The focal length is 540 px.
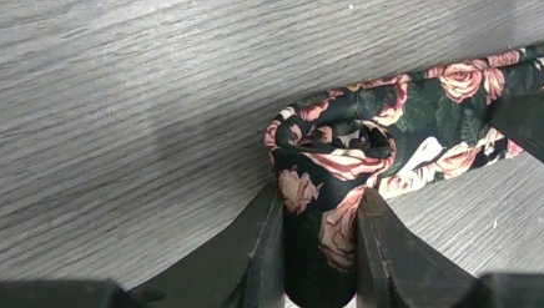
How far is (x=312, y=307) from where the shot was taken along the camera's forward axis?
5.34 inches

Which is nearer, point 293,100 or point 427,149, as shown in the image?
point 293,100

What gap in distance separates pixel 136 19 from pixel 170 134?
0.029 m

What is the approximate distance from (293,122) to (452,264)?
0.220ft

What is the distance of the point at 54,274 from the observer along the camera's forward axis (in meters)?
0.130

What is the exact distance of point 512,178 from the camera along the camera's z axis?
0.836 ft

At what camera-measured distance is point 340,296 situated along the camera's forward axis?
0.134 m

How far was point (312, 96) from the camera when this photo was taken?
159 mm

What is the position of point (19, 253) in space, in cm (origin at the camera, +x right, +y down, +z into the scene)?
(-5.5, 2.2, 12.4)

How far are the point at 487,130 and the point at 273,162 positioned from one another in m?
0.110

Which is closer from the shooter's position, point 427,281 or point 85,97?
point 427,281

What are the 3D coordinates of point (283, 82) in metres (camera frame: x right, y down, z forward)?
(0.004, -0.021, 0.156)

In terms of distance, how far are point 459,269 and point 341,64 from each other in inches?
3.76

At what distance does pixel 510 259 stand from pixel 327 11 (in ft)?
0.614

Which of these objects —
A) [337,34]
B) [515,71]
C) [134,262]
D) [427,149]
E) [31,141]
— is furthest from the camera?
[515,71]

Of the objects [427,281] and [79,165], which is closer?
[427,281]

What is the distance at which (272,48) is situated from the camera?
0.493ft

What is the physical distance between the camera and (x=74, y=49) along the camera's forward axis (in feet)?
0.392

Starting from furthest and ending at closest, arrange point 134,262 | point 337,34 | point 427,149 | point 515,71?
point 515,71 > point 427,149 > point 337,34 > point 134,262

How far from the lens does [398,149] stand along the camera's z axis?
179 mm

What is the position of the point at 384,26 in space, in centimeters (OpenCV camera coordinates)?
(3.8, -4.2, 17.5)

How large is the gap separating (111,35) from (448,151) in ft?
0.412

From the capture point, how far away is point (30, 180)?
122 mm
